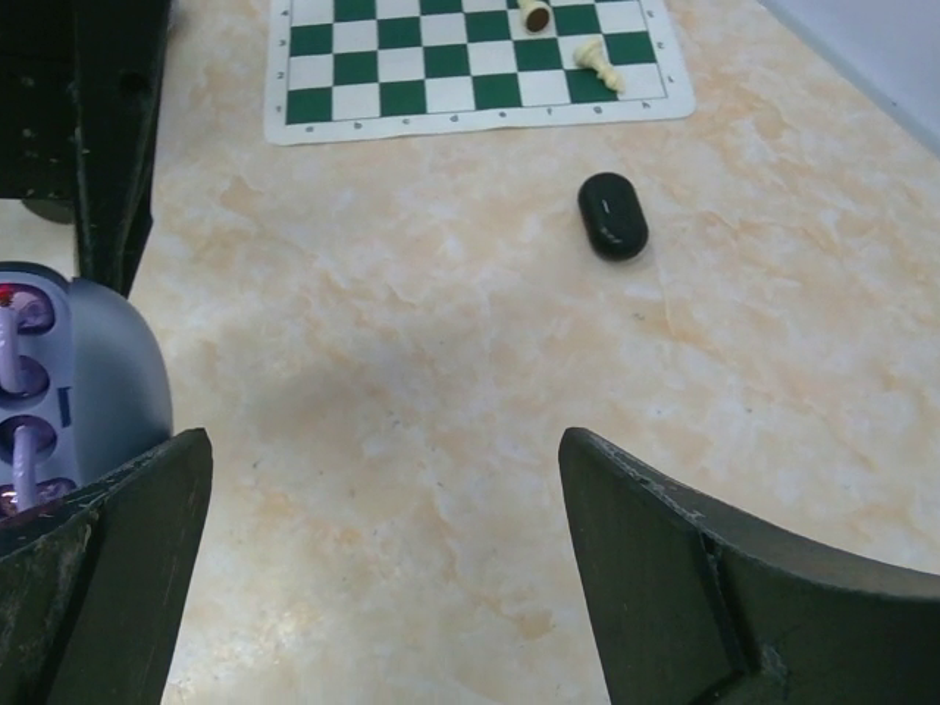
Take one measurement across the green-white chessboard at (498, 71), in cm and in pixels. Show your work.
Actual span ≈ 33.5 cm
Opposite edges: (269, 71), (686, 71)
Apparent span = 686 − 269 = 417 px
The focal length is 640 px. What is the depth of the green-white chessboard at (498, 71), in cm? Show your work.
Distance = focal length × actual span ÷ apparent span = 640 × 33.5 ÷ 417 = 51.4 cm
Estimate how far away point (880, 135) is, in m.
0.466
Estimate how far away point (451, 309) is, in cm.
42.4
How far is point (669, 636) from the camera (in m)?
0.091
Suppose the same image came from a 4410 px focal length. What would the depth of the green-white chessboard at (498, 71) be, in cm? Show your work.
Distance = focal length × actual span ÷ apparent span = 4410 × 33.5 ÷ 417 = 354.3 cm
